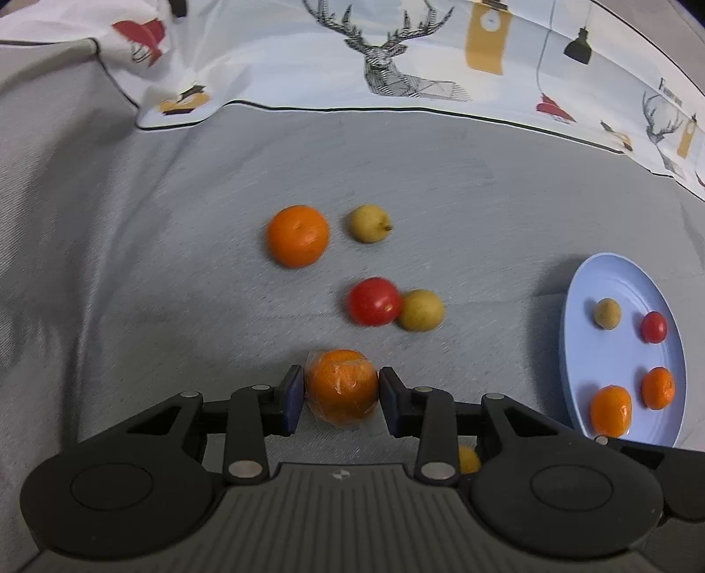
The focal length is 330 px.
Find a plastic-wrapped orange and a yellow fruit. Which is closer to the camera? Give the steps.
Plastic-wrapped orange: pixel (341, 386), depth ≈ 12.9 cm
Yellow fruit: pixel (369, 222), depth ≈ 21.2 cm
Compare the depths: 12.9 < 21.2
Closer: plastic-wrapped orange
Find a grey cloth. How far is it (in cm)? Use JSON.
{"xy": [176, 264], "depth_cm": 20.1}
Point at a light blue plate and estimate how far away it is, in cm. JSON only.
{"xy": [581, 308], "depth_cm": 22.1}
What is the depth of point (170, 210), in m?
0.213
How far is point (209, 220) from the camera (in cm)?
21.6
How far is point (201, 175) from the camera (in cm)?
22.8
